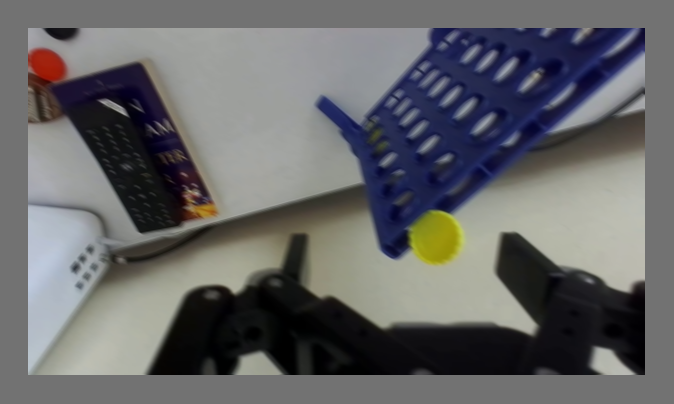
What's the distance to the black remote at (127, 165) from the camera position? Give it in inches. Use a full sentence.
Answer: The z-distance from the camera to the black remote at (127, 165) is 15.0 inches.
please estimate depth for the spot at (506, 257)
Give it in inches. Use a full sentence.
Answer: The picture puts the spot at (506, 257) at a depth of 6.0 inches.
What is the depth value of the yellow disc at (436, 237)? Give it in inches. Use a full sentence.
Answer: The picture puts the yellow disc at (436, 237) at a depth of 8.1 inches.
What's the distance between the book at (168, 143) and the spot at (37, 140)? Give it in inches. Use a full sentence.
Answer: The book at (168, 143) and the spot at (37, 140) are 6.3 inches apart.
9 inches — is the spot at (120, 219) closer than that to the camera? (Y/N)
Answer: N.
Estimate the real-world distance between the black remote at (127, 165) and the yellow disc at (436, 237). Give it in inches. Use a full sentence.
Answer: The black remote at (127, 165) and the yellow disc at (436, 237) are 13.4 inches apart.
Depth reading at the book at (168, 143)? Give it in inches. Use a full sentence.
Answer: From the lens, the book at (168, 143) is about 15.7 inches away.
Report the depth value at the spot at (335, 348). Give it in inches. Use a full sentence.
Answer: The spot at (335, 348) lies at roughly 3.2 inches from the camera.
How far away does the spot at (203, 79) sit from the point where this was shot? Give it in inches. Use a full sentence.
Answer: Looking through the camera, the spot at (203, 79) is about 15.4 inches away.
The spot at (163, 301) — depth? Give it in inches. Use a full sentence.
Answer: Relative to the camera, the spot at (163, 301) sits at a depth of 17.9 inches.
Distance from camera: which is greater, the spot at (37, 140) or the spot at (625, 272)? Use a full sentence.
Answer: Between the spot at (37, 140) and the spot at (625, 272), the more distant from the lens is the spot at (37, 140).
